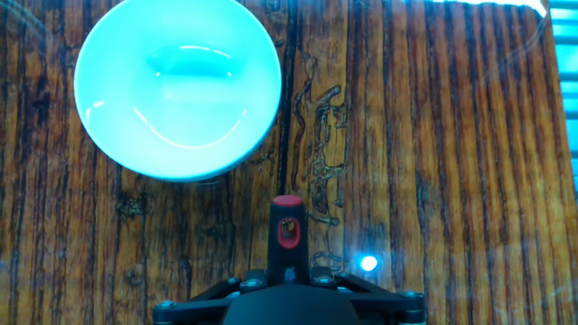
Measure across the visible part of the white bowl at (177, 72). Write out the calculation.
True size ≈ 15.4 cm
Opposite edges: (74, 90), (280, 90)
Size in the image = 280 - 74 = 206 px
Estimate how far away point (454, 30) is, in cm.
41.6
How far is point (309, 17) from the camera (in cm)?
40.7
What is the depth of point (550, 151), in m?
0.403
